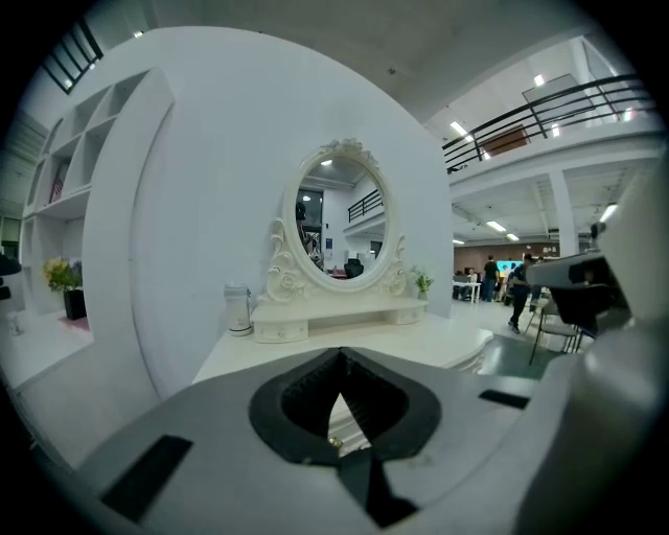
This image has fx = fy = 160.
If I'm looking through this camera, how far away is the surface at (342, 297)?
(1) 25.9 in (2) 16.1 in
1
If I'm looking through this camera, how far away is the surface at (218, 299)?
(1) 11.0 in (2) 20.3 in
2
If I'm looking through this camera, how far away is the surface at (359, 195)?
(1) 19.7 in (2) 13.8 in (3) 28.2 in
3
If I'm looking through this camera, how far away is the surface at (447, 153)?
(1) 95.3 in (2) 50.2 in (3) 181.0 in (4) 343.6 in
1
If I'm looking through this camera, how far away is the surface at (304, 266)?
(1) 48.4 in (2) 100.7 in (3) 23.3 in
3
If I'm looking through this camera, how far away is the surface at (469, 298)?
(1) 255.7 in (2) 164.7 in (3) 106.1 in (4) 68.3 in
2
